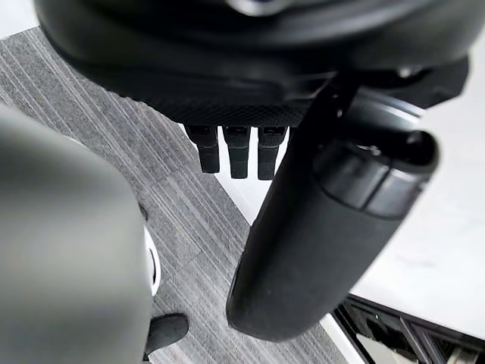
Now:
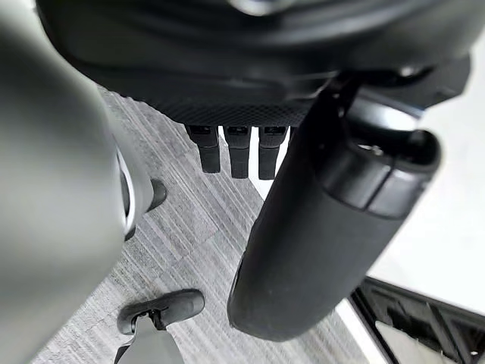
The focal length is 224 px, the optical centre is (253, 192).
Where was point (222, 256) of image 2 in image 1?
[205, 278]
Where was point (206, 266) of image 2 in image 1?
[189, 289]
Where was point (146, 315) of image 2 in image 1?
hidden
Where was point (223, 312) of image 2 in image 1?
[208, 335]
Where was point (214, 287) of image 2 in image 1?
[198, 309]
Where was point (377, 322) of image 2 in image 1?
[358, 335]
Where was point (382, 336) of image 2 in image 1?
[363, 346]
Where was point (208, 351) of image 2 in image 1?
out of view
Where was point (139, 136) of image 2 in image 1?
[118, 161]
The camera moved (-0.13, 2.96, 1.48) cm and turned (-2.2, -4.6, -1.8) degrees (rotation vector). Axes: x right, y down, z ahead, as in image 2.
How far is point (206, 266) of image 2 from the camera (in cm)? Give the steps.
In image 1: (189, 289)
Lens distortion: small
With the camera's turn undone = (189, 289) rotated by (2.2, 4.6, 1.8) degrees = (206, 275)
Shift in y = 275 - 266 = 9 px, too small to triangulate
Estimated depth ≈ 58.0 cm
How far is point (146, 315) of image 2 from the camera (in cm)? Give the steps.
In image 1: hidden, so can't triangulate
Estimated depth ≈ 48.9 cm
